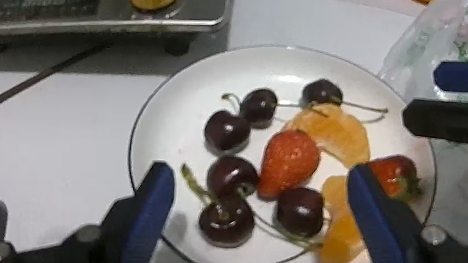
Estimate the distance between the camera and the strawberry seen at (291, 155).
17.3 cm.

Checking: how far is the white plate seen at (169, 126) from the strawberry seen at (291, 155)?
8.6 cm.

From this photo, how wide is the strawberry seen at (291, 155)?
3.0 cm.

Tell me the distance from the camera to the white plate seen at (169, 126).
21.1 cm.

